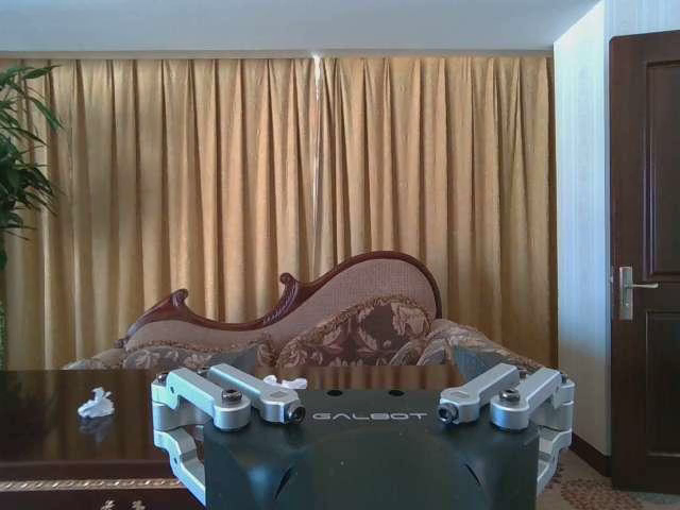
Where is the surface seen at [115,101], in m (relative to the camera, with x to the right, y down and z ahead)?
(-1.448, -1.028, 2.709)

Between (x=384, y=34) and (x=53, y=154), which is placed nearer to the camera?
(x=384, y=34)

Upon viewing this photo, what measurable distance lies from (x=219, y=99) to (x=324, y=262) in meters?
1.28

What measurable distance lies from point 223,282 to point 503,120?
2.18 m

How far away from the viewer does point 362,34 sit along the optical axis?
93.02 inches

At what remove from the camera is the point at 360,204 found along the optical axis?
2801 mm

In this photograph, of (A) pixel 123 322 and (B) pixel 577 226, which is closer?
(B) pixel 577 226

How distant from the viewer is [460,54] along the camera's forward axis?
2.77 meters

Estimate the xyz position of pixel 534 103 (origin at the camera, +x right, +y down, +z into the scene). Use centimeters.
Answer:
(135.8, -105.2, 281.4)

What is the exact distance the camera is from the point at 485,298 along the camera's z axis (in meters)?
2.80

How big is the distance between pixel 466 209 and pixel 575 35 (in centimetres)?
111.8

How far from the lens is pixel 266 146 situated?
2.73m

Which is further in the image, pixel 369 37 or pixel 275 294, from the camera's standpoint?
pixel 275 294

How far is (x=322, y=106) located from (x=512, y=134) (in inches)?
51.23

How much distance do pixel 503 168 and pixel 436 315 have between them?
125.3 centimetres

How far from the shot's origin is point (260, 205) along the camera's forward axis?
8.903 feet

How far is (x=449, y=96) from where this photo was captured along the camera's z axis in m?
2.81

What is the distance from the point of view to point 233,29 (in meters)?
2.25

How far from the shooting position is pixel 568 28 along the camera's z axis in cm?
225.5

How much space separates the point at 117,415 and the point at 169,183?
2258 millimetres

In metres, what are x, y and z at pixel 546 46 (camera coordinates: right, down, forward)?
(1.298, -1.303, 2.535)
